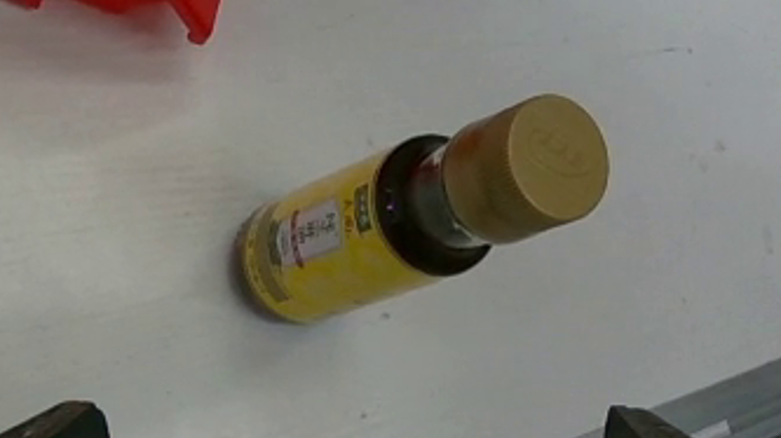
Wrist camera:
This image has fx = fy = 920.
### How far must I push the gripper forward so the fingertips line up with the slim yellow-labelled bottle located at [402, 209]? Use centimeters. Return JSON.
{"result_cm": 8.3}

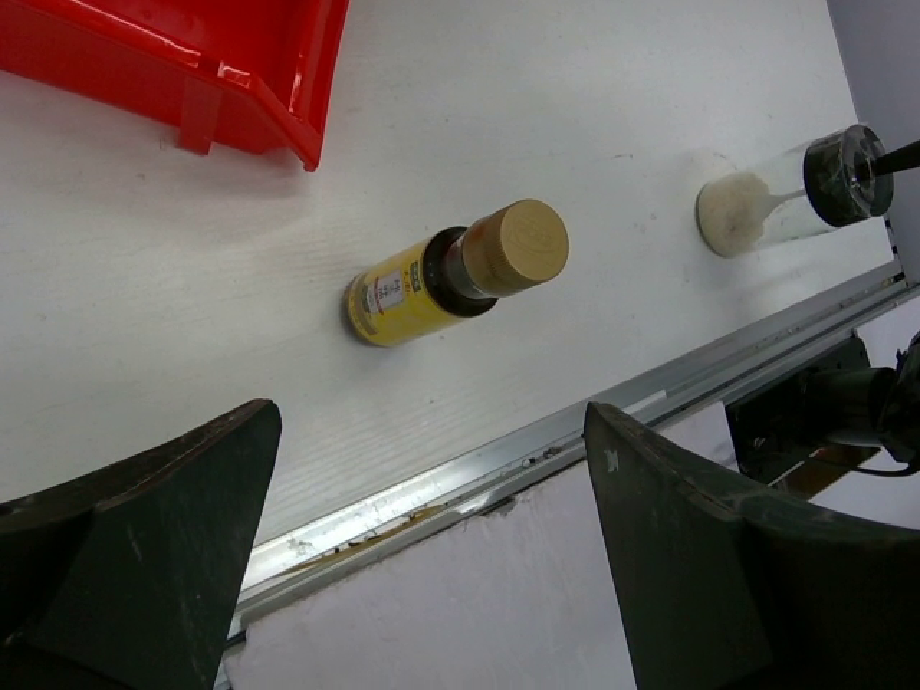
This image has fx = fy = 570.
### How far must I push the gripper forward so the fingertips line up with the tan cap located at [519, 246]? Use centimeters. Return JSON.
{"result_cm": 5.9}

